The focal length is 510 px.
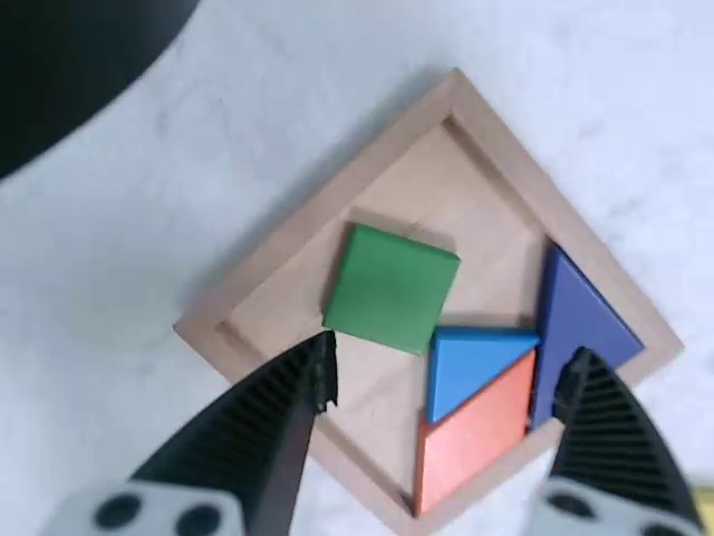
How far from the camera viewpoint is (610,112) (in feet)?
0.54

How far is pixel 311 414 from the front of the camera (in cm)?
11.2

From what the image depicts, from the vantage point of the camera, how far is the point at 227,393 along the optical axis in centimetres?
10.2

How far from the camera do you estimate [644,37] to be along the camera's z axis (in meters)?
0.16

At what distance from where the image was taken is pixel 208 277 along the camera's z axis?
0.17m

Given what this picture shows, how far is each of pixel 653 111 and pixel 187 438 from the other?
0.546 ft

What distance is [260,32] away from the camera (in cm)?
15.5

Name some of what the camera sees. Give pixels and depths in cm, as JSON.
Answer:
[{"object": "green square", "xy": [391, 289], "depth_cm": 16.4}, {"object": "blue triangle", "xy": [470, 363], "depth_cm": 17.3}, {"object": "square wooden tray", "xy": [325, 218], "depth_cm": 16.5}]

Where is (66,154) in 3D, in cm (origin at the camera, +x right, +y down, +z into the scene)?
(-9.0, -3.4, 16.2)

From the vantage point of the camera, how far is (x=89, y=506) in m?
0.07

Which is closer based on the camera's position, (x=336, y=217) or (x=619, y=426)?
(x=619, y=426)

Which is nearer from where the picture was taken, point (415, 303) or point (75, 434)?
point (415, 303)

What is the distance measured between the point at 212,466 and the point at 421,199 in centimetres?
10.8

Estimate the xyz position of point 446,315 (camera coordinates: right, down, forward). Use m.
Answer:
(0.033, 0.019, 0.176)

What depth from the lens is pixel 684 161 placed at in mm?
168

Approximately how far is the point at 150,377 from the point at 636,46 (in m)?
0.20

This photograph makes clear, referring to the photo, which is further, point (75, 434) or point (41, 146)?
point (75, 434)

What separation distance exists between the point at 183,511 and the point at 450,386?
119mm
